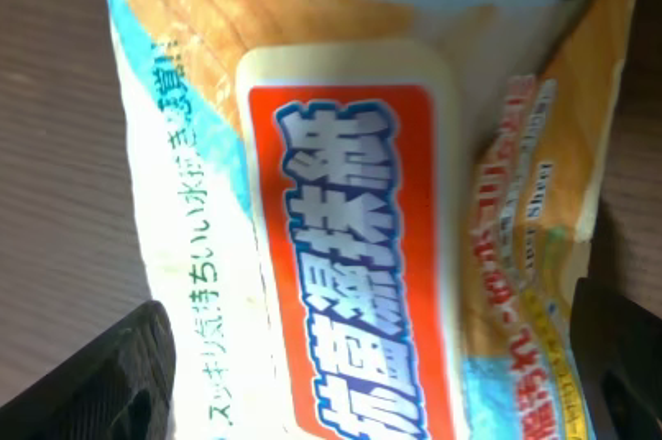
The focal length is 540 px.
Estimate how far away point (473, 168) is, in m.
0.095
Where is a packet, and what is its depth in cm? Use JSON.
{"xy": [331, 22], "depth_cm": 9.4}
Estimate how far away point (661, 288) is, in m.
0.136
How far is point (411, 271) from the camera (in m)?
0.099
